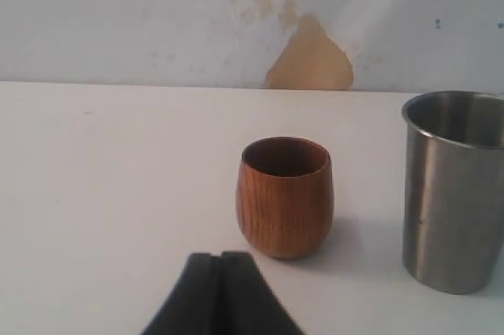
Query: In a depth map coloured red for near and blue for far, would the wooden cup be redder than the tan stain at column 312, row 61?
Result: yes
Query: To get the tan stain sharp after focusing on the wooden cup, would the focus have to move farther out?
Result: yes
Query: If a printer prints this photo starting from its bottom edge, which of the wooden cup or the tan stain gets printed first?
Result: the wooden cup
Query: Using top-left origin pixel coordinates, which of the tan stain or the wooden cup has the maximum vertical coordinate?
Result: the wooden cup
